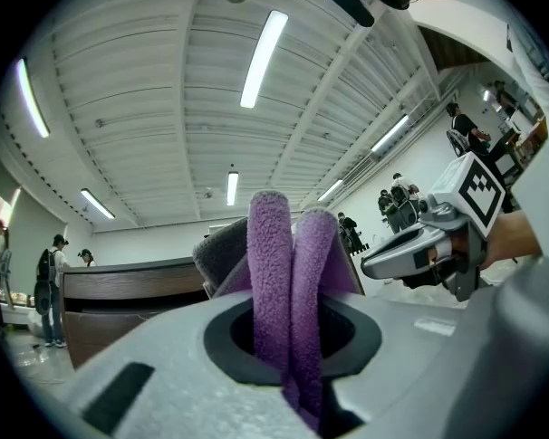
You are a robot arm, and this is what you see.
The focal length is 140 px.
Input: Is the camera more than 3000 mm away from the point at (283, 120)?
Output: Nope
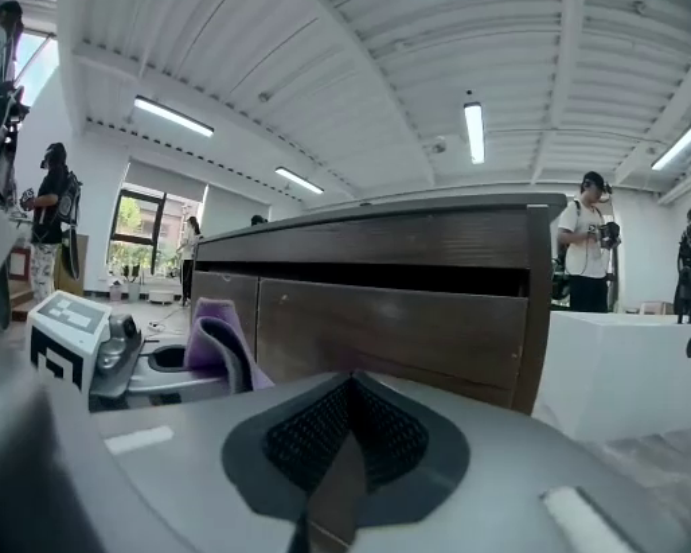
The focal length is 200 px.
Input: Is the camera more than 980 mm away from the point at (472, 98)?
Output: Yep
